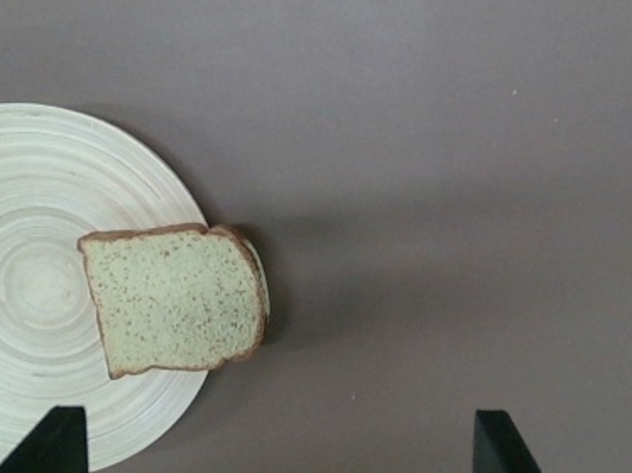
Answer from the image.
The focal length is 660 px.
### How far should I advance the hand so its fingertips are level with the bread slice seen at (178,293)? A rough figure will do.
Approximately 32cm

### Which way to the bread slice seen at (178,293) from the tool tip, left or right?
Left

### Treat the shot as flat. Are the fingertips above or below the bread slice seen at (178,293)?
Below

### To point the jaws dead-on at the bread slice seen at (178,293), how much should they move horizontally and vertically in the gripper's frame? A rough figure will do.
Left 10cm, down 5cm

